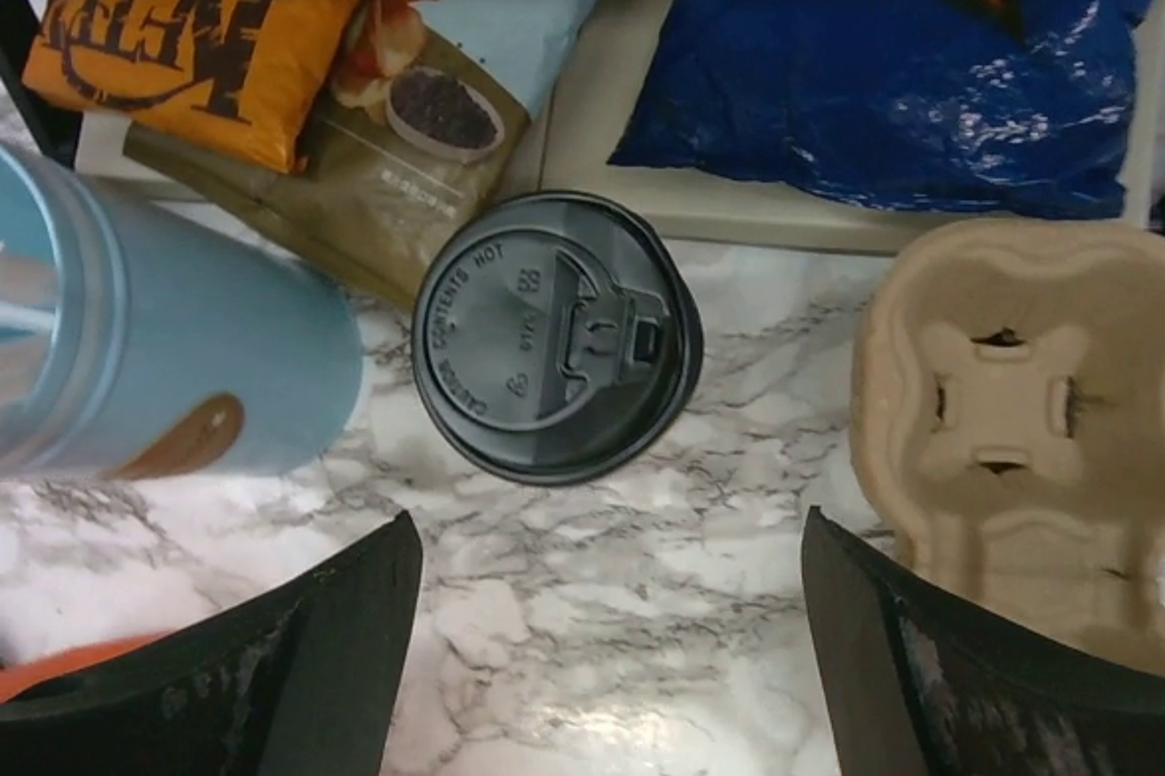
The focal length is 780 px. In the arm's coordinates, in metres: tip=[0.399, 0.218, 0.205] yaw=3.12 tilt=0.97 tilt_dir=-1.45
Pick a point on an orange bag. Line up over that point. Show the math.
Orange bag: pixel (209, 48)
Going straight down, the gripper lands at: (715, 521)
Error right in the image ≈ -0.181 m
Error up in the image ≈ 0.181 m
Image right, in the arm's axes = (cos(yaw), sin(yaw)) = (cos(3.12), sin(3.12)) = (-1.000, 0.022)
Image up, in the arm's axes = (-sin(yaw), cos(yaw)) = (-0.022, -1.000)
Move = error right × image right + error up × image up = -0.181 × (-1.000, 0.022) + 0.181 × (-0.022, -1.000) = (0.177, -0.185) m
Target = tip + move = (0.399, 0.218) + (0.177, -0.185) = (0.576, 0.033) m
Length of the move = √(0.177² + (-0.185)²) = 0.256 m
Lined up to begin with (within 0.02 m)? 0.256 ≥ 0.02, so no
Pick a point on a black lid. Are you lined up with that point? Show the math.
Black lid: pixel (558, 344)
Going straight down, the gripper lands at: (715, 521)
Error right in the image ≈ -0.032 m
Error up in the image ≈ 0.053 m
Image right, in the arm's axes = (cos(yaw), sin(yaw)) = (cos(3.12), sin(3.12)) = (-1.000, 0.022)
Image up, in the arm's axes = (-sin(yaw), cos(yaw)) = (-0.022, -1.000)
Move = error right × image right + error up × image up = -0.032 × (-1.000, 0.022) + 0.053 × (-0.022, -1.000) = (0.031, -0.054) m
Target = tip + move = (0.399, 0.218) + (0.031, -0.054) = (0.430, 0.164) m
Length of the move = √(0.031² + (-0.054)²) = 0.062 m
Lined up (within 0.02 m)? 0.062 ≥ 0.02, so no
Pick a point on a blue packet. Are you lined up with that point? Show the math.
Blue packet: pixel (955, 86)
Going straight down, the gripper lands at: (715, 521)
Error right in the image ≈ 0.084 m
Error up in the image ≈ 0.131 m
Image right, in the arm's axes = (cos(yaw), sin(yaw)) = (cos(3.12), sin(3.12)) = (-1.000, 0.022)
Image up, in the arm's axes = (-sin(yaw), cos(yaw)) = (-0.022, -1.000)
Move = error right × image right + error up × image up = 0.084 × (-1.000, 0.022) + 0.131 × (-0.022, -1.000) = (-0.087, -0.129) m
Target = tip + move = (0.399, 0.218) + (-0.087, -0.129) = (0.312, 0.089) m
Length of the move = √((-0.087)² + (-0.129)²) = 0.156 m
Lined up (within 0.02 m)? 0.156 ≥ 0.02, so no
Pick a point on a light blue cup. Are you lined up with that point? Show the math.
Light blue cup: pixel (191, 354)
Going straight down, the gripper lands at: (715, 521)
Error right in the image ≈ -0.164 m
Error up in the image ≈ 0.058 m
Image right, in the arm's axes = (cos(yaw), sin(yaw)) = (cos(3.12), sin(3.12)) = (-1.000, 0.022)
Image up, in the arm's axes = (-sin(yaw), cos(yaw)) = (-0.022, -1.000)
Move = error right × image right + error up × image up = -0.164 × (-1.000, 0.022) + 0.058 × (-0.022, -1.000) = (0.163, -0.062) m
Target = tip + move = (0.399, 0.218) + (0.163, -0.062) = (0.562, 0.156) m
Length of the move = √(0.163² + (-0.062)²) = 0.174 m
Lined up (within 0.02 m)? 0.174 ≥ 0.02, so no
